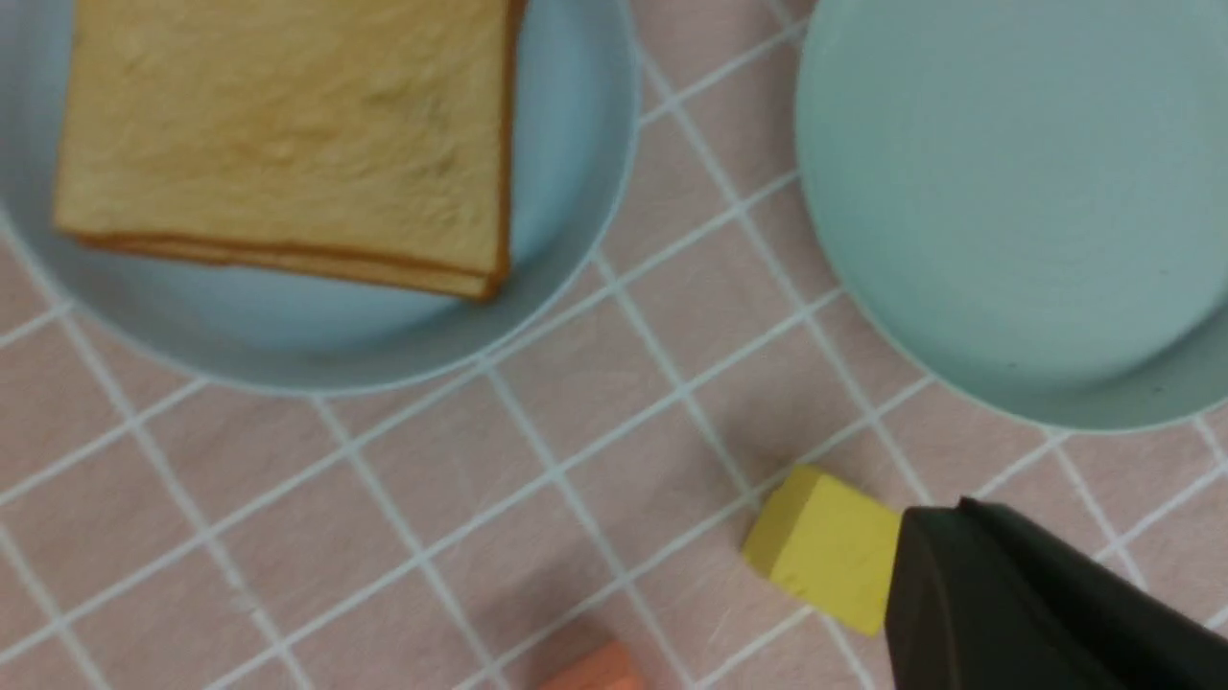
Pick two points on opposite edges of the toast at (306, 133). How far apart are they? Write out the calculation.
True span: about 12.2 cm
Opposite edges: (65, 118), (510, 146)
Apparent span = sqrt((510 - 65)^2 + (146 - 118)^2) = 446 px
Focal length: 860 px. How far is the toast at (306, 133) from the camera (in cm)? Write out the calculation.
Distance = focal length * true span / apparent span = 860 * 12.2 / 446 = 23.5 cm
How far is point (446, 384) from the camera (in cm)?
28.2
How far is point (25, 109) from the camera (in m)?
0.261
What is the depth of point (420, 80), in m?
0.251
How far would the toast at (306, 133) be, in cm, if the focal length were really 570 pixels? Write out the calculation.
Distance = focal length * true span / apparent span = 570 * 12.2 / 446 = 15.6 cm
